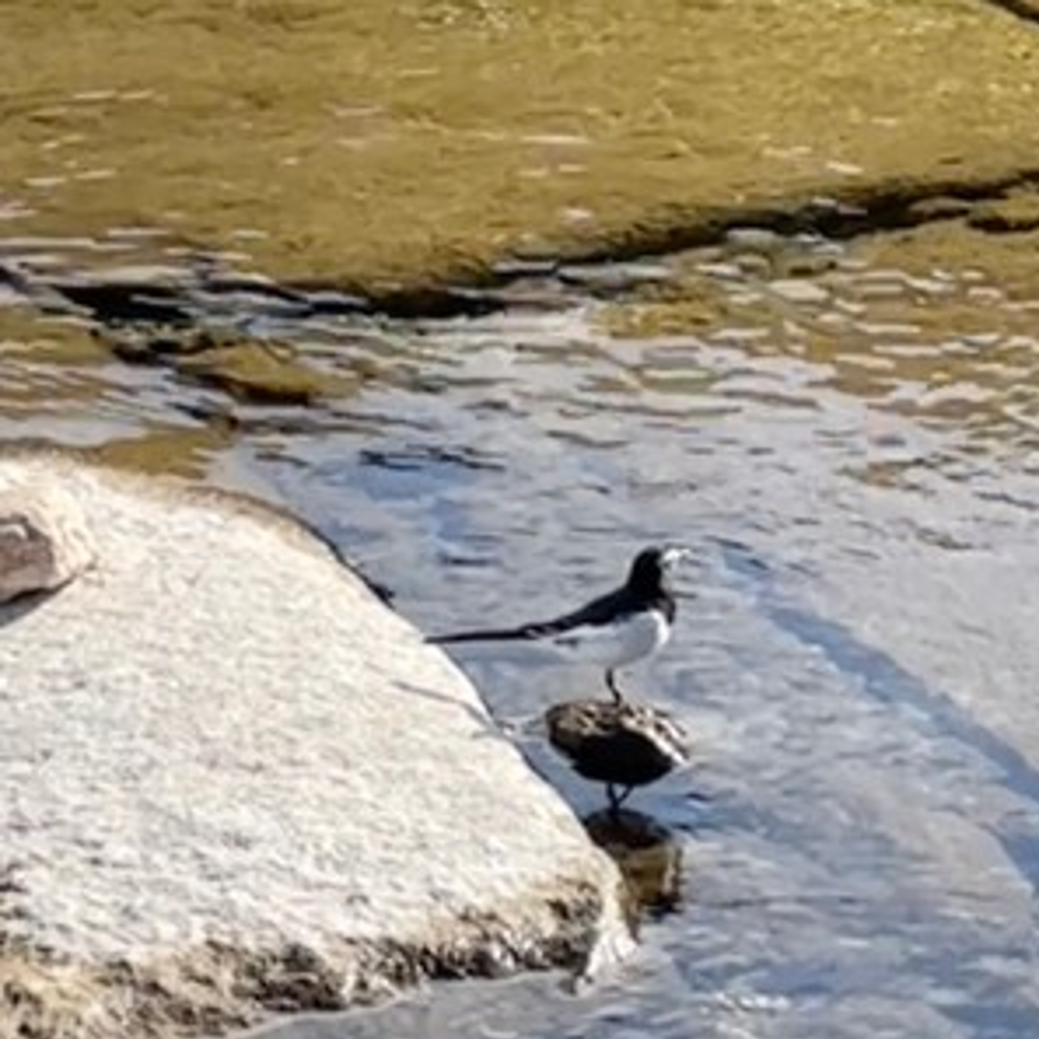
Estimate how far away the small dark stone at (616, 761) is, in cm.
445.3
